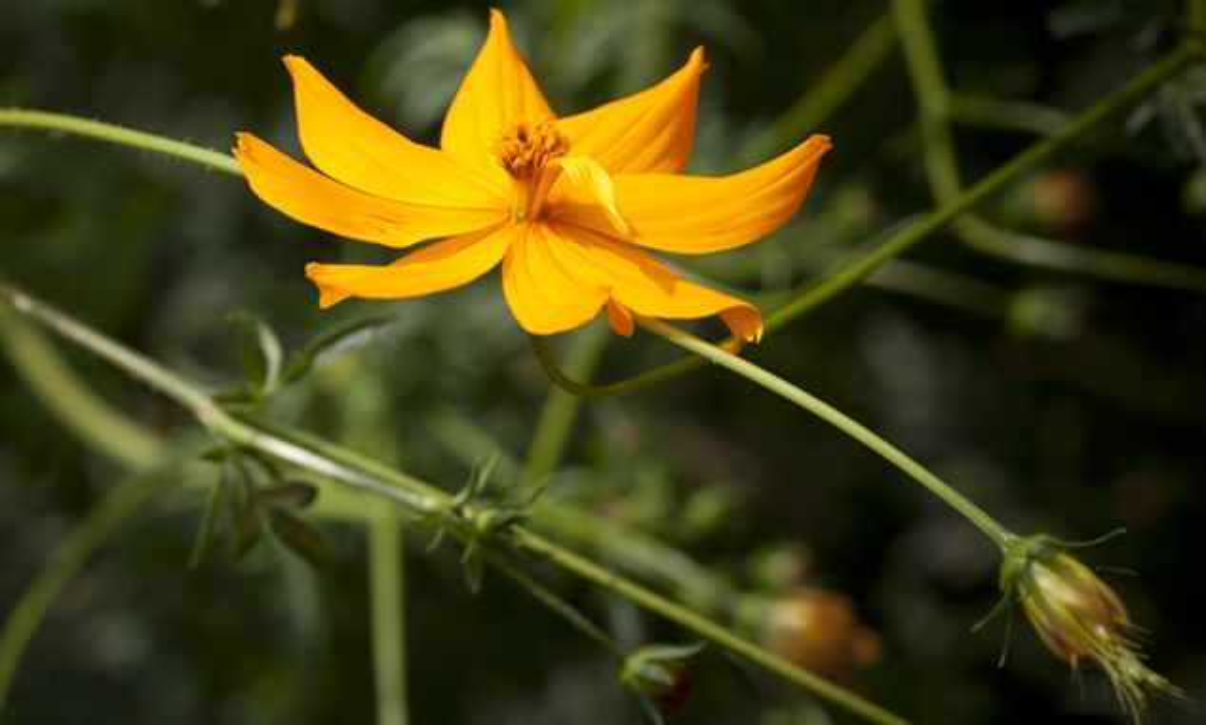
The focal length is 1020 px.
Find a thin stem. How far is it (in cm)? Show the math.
Pixel: (915, 233)
Opposite edges: (573, 392), (1195, 56)
Size in pixels = √((1195 − 573)² + (392 − 56)²) = 707 px
Real size ≈ 8.5 cm
Depth = focal length × real size ÷ size in pixels = 1020 × 8.5 ÷ 707 = 12.3 cm
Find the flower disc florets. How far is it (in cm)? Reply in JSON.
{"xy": [529, 147], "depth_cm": 10.8}
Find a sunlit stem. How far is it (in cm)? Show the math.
Pixel: (839, 423)
Opposite edges: (634, 316), (1014, 537)
Size in pixels = √((1014 − 634)² + (537 − 316)²) = 440 px
Real size ≈ 4.2 cm
Depth = focal length × real size ÷ size in pixels = 1020 × 4.2 ÷ 440 = 9.7 cm
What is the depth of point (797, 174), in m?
0.100
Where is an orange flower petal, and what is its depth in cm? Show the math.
Pixel: (349, 202)
Opposite edges: (244, 172), (497, 221)
Size in pixels = √((497 − 244)² + (221 − 172)²) = 258 px
Real size ≈ 2.5 cm
Depth = focal length × real size ÷ size in pixels = 1020 × 2.5 ÷ 258 = 9.9 cm
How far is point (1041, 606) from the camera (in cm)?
10.2
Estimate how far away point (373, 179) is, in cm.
10.5
